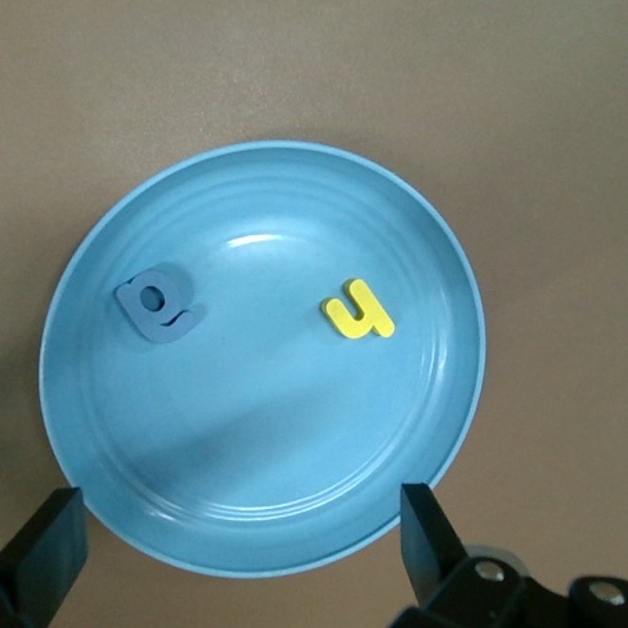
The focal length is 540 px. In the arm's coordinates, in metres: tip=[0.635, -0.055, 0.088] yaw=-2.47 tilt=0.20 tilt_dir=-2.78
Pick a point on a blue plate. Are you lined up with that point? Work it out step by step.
Blue plate: pixel (246, 447)
Going straight down, the gripper lands at: (217, 395)
Error right in the image: about 0.012 m
Error up in the image: about -0.026 m
Image right, in the arm's axes = (cos(yaw), sin(yaw)) = (cos(-2.47), sin(-2.47)) = (-0.783, -0.622)
Image up, in the arm's axes = (-sin(yaw), cos(yaw)) = (0.622, -0.783)
Move = error right * image right + error up * image up = 0.012 * (-0.783, -0.622) + (-0.026) * (0.622, -0.783) = (-0.026, 0.013) m
Goal = tip + move = (0.635, -0.055) + (-0.026, 0.013) = (0.609, -0.042) m
Distance to move = sqrt((-0.026)^2 + 0.013^2) = 0.029 m
Lined up (within 0.02 m)? 0.029 >= 0.02, so no
